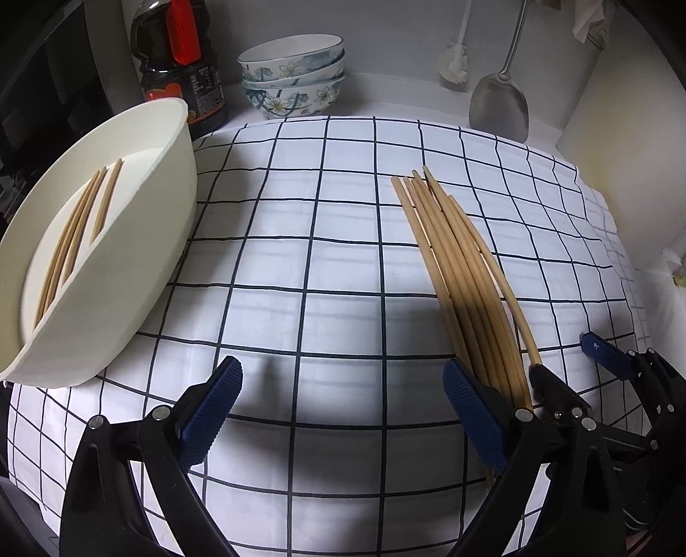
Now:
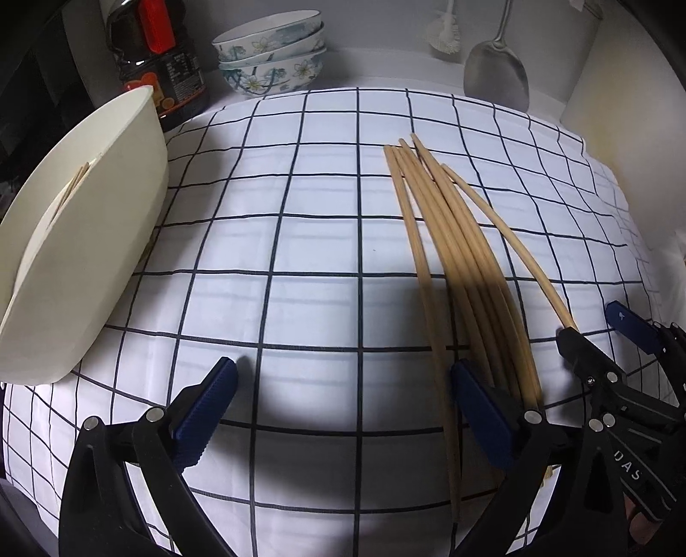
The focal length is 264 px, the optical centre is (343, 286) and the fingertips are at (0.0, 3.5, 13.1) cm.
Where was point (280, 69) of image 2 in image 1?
[303, 94]
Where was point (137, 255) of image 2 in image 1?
[173, 266]
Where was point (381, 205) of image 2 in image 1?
[398, 233]
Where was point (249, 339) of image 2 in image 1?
[287, 348]
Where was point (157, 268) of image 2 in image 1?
[191, 280]
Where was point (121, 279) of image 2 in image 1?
[158, 288]
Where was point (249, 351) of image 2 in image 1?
[288, 359]
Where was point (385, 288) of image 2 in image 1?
[405, 306]
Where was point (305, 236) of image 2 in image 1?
[333, 259]
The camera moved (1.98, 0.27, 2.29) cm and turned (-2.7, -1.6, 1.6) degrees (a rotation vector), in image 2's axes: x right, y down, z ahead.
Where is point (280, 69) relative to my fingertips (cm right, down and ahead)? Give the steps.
Same point in image 1: (303, 94)
Lens distortion: too large to triangulate
Estimated depth ≈ 17.9 cm
Right of the camera ≈ -5.9 cm
Down from the camera ≈ -20.3 cm
Offset = (right, down, depth) - fingertips = (-5.9, -20.3, 17.9) - (0.0, 3.5, 13.1) = (-5.9, -23.8, 4.8) cm
Would closing now pinch that exact spot? no
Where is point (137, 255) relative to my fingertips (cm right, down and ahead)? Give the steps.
Same point in image 1: (173, 266)
Lens distortion: too large to triangulate
Estimated depth ≈ 12.7 cm
Right of the camera ≈ -12.8 cm
Down from the camera ≈ -1.9 cm
Offset = (right, down, depth) - fingertips = (-12.8, -1.9, 12.7) - (0.0, 3.5, 13.1) = (-12.8, -5.4, -0.4) cm
Would closing now pinch that exact spot? no
